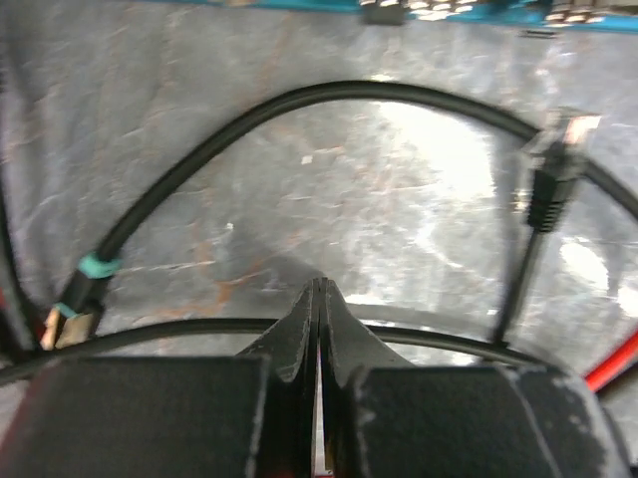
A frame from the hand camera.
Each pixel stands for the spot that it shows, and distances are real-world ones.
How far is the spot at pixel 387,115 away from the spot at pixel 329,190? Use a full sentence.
As the crow flies, the spot at pixel 387,115 to the spot at pixel 329,190 is 3.4 centimeters.
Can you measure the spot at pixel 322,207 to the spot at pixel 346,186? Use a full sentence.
The Euclidean distance from the spot at pixel 322,207 to the spot at pixel 346,186 measures 1.2 centimeters.
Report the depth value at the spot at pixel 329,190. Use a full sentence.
The spot at pixel 329,190 appears at a camera distance of 14.5 centimeters.
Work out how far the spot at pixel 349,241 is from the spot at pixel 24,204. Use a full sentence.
The spot at pixel 24,204 lies at a distance from the spot at pixel 349,241 of about 11.6 centimeters.
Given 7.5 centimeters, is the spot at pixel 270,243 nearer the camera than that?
no
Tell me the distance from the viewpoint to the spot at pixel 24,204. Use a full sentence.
Along the camera's viewing axis, the spot at pixel 24,204 is 13.5 centimeters out.
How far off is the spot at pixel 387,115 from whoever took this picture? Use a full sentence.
The scene depth at the spot at pixel 387,115 is 13.9 centimeters.
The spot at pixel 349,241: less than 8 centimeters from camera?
no
